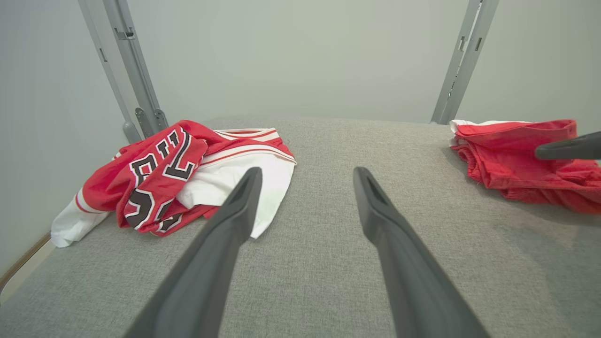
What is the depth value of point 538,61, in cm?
roughly 62.3 centimeters
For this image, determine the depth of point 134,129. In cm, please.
roughly 73.9 centimeters
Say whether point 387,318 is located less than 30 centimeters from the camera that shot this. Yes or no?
yes
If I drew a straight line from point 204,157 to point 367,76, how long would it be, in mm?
roughly 596 millimeters
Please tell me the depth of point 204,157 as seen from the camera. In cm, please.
roughly 27.4 centimeters
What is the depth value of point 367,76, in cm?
roughly 70.2 centimeters
